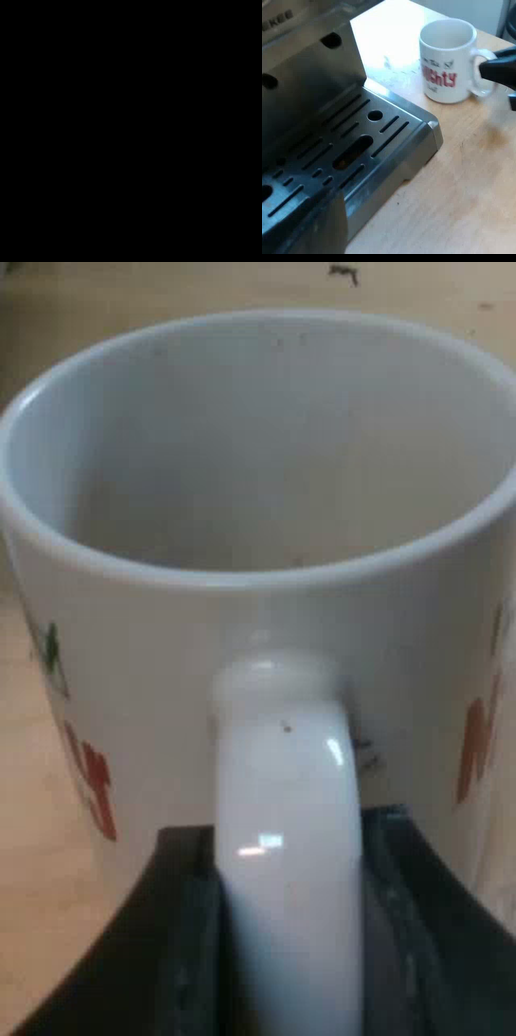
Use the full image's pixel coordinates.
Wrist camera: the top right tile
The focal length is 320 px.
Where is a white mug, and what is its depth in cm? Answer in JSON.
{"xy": [447, 58], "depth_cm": 41.8}
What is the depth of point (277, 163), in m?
0.345
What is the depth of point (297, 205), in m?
0.315
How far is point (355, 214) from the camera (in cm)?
32.2
